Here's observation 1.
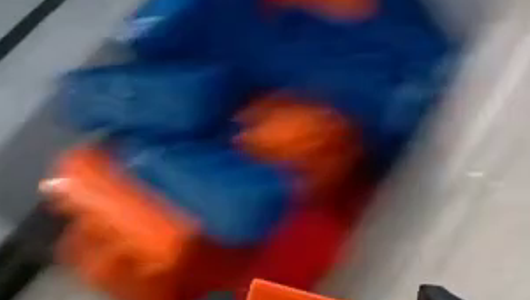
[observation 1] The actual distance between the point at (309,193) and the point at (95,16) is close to 59.2 inches.
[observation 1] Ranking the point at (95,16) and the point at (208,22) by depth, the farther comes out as the point at (95,16).
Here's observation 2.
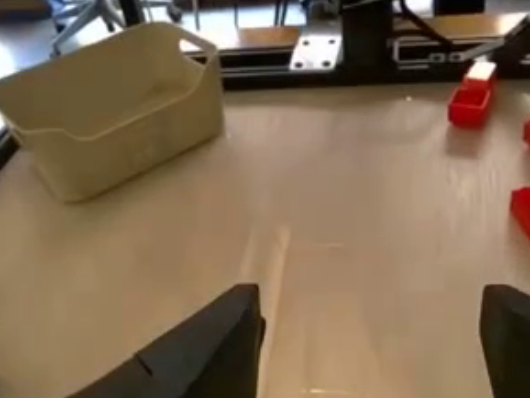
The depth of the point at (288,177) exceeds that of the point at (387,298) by 5.1 inches.
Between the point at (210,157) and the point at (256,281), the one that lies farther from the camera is the point at (210,157).
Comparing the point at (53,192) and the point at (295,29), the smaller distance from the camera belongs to the point at (53,192).
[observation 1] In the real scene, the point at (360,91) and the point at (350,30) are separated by 1.0 inches, point to point.
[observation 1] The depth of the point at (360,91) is 8.6 inches.
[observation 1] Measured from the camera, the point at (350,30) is 9.0 inches away.
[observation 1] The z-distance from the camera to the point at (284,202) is 7.8 inches.
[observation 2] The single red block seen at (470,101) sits 21.5 inches from the camera.
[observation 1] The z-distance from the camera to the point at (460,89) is 12.5 inches.
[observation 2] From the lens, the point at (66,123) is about 24.3 inches away.
